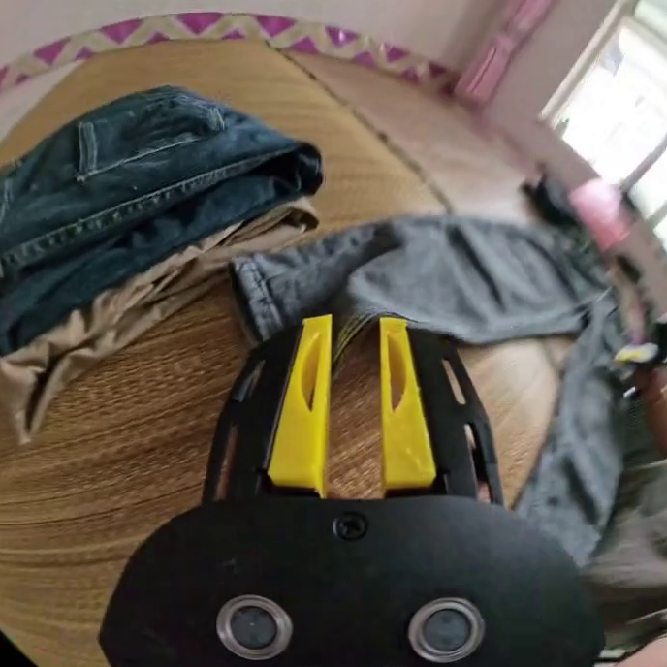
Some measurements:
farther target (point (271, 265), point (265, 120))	point (265, 120)
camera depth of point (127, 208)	16 centimeters
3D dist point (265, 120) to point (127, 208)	41 centimeters
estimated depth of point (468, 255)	38 centimeters
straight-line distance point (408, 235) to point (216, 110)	30 centimeters
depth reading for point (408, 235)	34 centimeters
